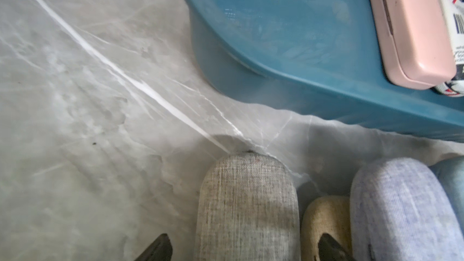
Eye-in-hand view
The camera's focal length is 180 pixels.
1. Please find the distance between the lavender case @ column 401, row 220 and the gripper's fingertips. A rough figure will do. Write numbers in words.
Three inches.
2. Which is nearer to the fingertips of the gripper, the grey case @ column 246, row 206 or the low tan case @ column 323, row 215?
The grey case.
